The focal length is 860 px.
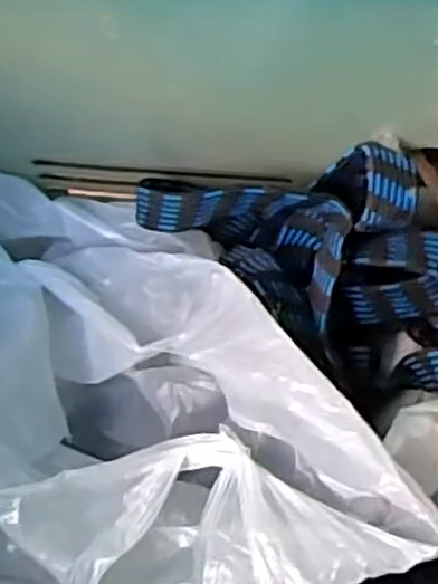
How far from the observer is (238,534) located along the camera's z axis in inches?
16.41

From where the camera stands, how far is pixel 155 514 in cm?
44.4

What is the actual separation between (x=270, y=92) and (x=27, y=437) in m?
0.239

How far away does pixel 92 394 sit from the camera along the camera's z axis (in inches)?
21.63

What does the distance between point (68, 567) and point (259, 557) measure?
3.77 inches

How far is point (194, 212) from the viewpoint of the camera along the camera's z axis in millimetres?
521

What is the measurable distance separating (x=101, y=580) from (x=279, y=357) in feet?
0.483

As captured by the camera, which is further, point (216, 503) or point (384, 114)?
point (384, 114)

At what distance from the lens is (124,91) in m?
0.493

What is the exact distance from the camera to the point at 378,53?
0.435m

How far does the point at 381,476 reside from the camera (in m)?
0.407

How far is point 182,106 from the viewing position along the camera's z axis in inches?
19.55

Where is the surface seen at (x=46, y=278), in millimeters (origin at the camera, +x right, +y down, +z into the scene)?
(-110, -8, 566)

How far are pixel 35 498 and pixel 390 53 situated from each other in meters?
0.288

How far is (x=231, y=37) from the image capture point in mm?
433

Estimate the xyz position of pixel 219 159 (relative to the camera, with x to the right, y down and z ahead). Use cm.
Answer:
(0.1, -8.3, 54.6)

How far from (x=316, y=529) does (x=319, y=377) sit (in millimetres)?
84

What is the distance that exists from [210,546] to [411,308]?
0.199 meters

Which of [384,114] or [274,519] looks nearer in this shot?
[274,519]

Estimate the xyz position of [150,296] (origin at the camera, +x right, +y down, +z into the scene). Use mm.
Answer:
(-42, 3, 546)
